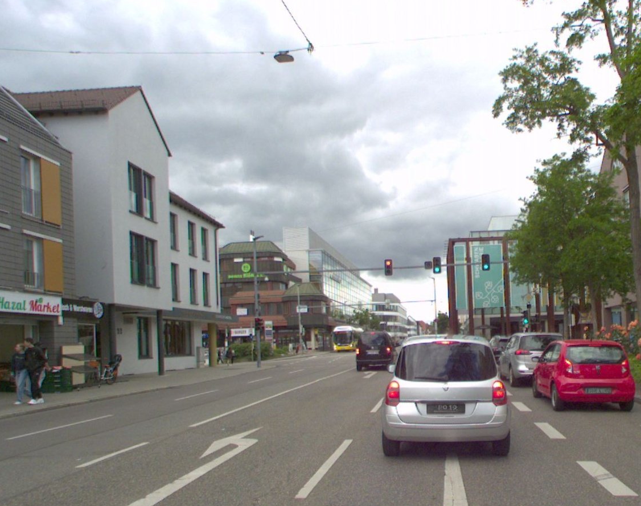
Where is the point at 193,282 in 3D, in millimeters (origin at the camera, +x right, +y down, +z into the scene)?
(-8125, 2169, 40259)

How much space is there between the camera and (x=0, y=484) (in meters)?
6.60

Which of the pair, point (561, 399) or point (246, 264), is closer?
point (561, 399)

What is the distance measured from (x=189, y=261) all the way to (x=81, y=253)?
13.3m

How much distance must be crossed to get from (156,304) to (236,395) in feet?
46.9

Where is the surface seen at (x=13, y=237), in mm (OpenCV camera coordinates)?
(-9622, -273, 20744)

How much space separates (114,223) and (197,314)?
40.5 ft

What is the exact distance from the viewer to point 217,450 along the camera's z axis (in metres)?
7.65

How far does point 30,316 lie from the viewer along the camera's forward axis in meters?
20.9

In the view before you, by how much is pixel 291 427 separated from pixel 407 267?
26.2 metres

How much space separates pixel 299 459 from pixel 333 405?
547 centimetres

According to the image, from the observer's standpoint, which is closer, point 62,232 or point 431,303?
point 62,232

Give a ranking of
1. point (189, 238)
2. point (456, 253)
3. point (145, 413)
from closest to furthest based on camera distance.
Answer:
point (145, 413)
point (189, 238)
point (456, 253)

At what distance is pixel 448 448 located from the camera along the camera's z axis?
6.67m

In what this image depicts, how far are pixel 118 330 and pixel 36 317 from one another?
32.2 ft

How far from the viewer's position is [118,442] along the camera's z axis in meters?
8.95

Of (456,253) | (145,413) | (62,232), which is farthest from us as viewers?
(456,253)

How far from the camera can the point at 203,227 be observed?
42193 millimetres

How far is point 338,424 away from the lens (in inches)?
378

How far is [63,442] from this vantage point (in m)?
9.34

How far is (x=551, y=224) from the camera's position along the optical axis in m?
21.5

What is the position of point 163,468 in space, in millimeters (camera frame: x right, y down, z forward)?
(-1802, 2539, 6770)

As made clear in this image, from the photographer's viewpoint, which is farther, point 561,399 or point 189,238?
point 189,238
